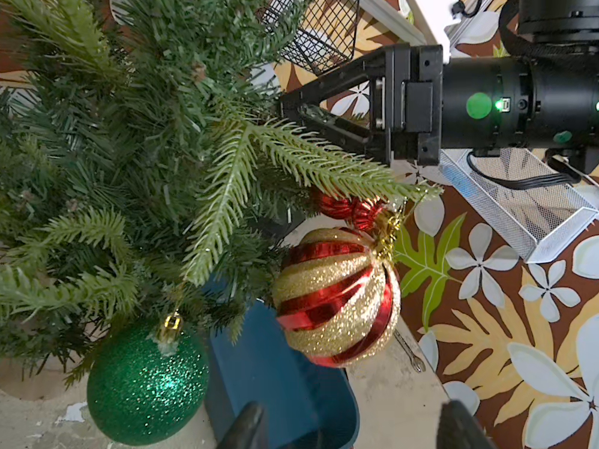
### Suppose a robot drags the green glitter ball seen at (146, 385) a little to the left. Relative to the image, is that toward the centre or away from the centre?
away from the centre

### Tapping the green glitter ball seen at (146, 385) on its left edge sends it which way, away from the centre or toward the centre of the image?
toward the centre

